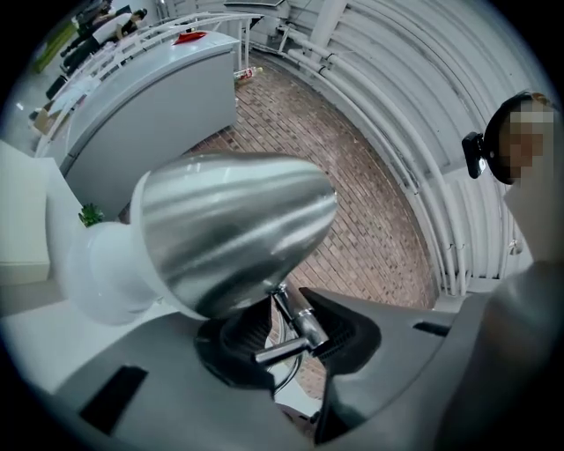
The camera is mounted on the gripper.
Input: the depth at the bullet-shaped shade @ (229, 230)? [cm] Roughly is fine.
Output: 5
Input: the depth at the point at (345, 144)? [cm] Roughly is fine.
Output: 107
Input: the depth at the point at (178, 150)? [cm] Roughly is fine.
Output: 65
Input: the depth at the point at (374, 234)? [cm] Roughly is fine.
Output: 102
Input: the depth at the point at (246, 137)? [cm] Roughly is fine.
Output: 88
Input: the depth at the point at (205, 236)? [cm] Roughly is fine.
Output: 5
